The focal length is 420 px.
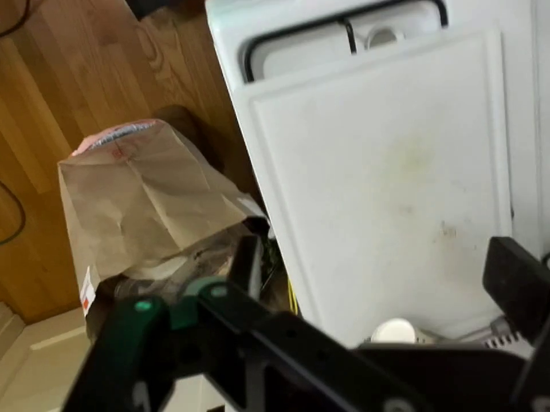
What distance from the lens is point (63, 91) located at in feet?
4.60

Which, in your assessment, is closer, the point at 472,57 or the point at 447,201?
the point at 472,57

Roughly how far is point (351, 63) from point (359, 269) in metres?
0.24

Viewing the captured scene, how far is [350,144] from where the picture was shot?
1.513 ft

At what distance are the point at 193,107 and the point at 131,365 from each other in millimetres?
1414

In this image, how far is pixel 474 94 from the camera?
45.8 centimetres

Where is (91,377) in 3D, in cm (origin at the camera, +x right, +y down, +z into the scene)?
(-3.6, 3.4, 8.5)

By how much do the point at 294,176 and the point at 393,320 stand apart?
0.24 meters

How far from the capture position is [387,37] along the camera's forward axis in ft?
1.60

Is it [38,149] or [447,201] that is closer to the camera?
[447,201]

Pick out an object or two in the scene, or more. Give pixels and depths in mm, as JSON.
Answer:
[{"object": "white board", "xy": [345, 160], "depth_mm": 466}]

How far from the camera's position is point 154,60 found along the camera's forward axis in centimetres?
137.9

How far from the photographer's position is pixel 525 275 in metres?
0.13

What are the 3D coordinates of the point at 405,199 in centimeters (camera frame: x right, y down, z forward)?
(15.4, -0.7, 48.7)

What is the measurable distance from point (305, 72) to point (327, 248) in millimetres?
203

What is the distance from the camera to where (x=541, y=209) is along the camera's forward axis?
0.58 m

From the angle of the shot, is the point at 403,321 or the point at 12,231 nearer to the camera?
the point at 403,321

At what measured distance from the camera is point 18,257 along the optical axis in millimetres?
1611
